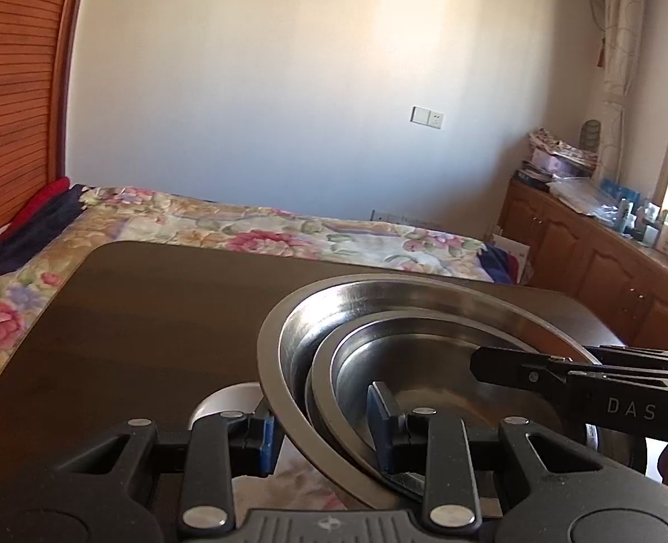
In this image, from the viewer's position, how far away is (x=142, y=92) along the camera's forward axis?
1.776 meters

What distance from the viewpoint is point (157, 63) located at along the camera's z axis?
1725mm

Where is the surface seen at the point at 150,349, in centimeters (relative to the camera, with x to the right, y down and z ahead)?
(-14.3, 5.9, 30.2)

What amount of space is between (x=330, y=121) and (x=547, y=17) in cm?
140.2

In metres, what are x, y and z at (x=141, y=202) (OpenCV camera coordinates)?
(-0.610, -0.228, 1.232)

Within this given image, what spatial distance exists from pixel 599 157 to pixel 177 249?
2.143 meters

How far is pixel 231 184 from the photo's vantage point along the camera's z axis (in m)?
2.050

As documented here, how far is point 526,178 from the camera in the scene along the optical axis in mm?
2075

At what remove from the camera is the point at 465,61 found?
75.16 inches

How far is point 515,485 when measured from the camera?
74mm

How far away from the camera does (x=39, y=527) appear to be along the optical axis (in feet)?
0.151

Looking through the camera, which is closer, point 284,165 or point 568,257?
point 568,257

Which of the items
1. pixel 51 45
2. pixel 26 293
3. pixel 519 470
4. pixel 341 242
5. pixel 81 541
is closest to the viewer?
pixel 81 541

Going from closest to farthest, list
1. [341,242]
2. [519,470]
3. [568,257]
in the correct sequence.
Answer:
[519,470] < [341,242] < [568,257]

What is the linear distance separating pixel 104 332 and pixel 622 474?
0.347m

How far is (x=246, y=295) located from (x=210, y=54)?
1.790 meters

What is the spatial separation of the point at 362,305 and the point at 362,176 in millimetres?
1993

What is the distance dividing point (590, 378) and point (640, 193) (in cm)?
207.2

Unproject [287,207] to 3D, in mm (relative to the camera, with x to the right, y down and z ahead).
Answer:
(-241, -328, 2145)

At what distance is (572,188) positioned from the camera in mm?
1753

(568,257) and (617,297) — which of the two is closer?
(617,297)

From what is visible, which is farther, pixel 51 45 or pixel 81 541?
pixel 51 45

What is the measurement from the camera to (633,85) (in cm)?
161.8
